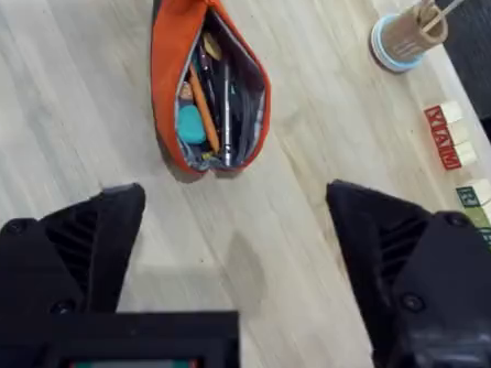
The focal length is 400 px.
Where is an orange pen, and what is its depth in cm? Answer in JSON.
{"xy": [199, 97], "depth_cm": 42.8}
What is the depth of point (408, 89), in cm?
57.0
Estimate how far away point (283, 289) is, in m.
0.472
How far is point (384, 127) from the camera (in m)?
0.548
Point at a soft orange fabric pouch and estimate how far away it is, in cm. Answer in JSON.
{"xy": [187, 4], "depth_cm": 40.0}
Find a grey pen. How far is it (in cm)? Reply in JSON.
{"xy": [226, 130], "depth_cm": 42.6}
